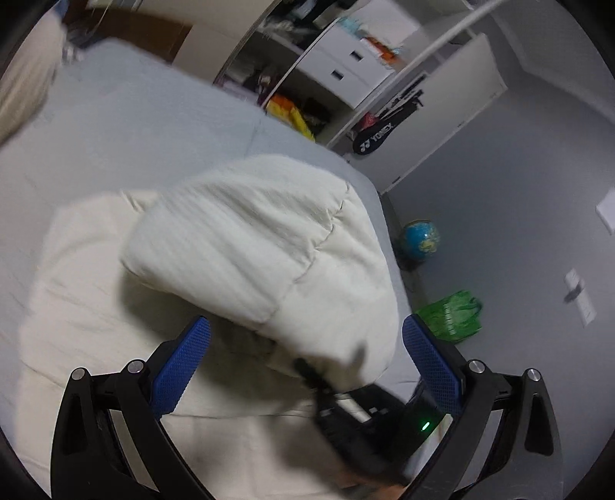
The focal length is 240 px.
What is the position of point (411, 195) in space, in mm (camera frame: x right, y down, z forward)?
(1023, -555, 2125)

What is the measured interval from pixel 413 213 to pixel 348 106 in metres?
1.143

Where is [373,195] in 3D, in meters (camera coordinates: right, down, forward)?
(0.298, -0.255, 1.014)

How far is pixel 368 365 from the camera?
16.6 centimetres

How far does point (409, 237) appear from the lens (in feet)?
5.041

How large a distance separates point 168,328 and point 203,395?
0.087 meters

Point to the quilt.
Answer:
(261, 254)

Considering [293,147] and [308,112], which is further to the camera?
[308,112]

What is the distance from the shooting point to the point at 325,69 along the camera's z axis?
1.145m

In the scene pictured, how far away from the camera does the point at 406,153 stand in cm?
201.0

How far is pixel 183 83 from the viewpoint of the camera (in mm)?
603

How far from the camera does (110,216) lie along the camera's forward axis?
9.11 inches

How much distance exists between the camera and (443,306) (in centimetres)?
123.9

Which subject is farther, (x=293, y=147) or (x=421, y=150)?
(x=421, y=150)

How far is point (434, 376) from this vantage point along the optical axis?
0.237 feet

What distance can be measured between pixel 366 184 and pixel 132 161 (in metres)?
0.924

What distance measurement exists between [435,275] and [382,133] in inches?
47.71

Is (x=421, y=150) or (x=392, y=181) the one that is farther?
(x=392, y=181)
